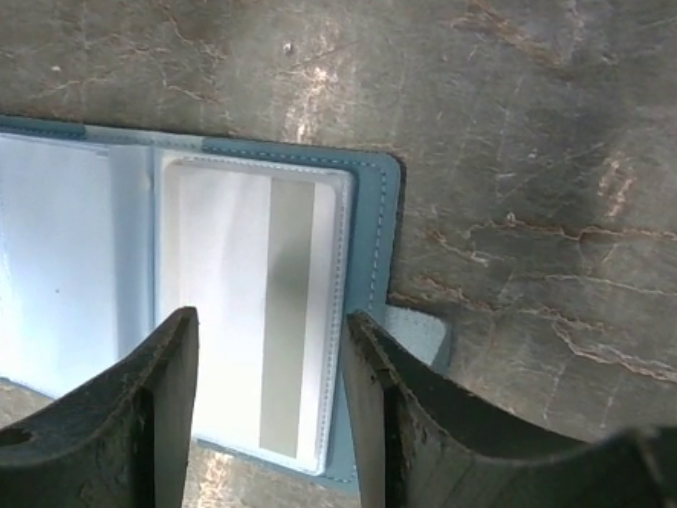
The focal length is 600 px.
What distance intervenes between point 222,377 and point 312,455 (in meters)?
0.036

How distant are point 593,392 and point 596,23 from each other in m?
0.090

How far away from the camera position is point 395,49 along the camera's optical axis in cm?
15.3

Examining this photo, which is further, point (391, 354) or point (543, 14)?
point (543, 14)

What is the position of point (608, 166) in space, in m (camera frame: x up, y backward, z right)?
(0.020, -0.146, 0.063)

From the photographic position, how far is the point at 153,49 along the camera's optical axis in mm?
173

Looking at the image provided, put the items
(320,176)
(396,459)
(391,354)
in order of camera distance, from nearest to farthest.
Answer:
(396,459) → (391,354) → (320,176)

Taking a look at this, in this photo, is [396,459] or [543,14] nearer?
[396,459]

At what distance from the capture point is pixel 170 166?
0.580 ft

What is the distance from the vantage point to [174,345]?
11.7 cm

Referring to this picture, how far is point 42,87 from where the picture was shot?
189mm

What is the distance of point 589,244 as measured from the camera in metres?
0.151

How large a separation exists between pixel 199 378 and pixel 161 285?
3.2cm

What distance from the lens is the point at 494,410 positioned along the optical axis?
0.292 ft

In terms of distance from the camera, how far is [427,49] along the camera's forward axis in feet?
0.495

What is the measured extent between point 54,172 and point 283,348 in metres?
0.094

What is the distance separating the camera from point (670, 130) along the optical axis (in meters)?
0.140

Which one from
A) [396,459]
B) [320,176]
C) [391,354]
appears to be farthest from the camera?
[320,176]

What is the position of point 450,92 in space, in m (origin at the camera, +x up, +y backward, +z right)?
(0.040, -0.152, 0.027)

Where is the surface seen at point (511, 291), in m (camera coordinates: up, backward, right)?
(-0.010, -0.160, 0.044)

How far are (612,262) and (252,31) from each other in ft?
0.360

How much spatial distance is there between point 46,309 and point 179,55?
9.9 cm
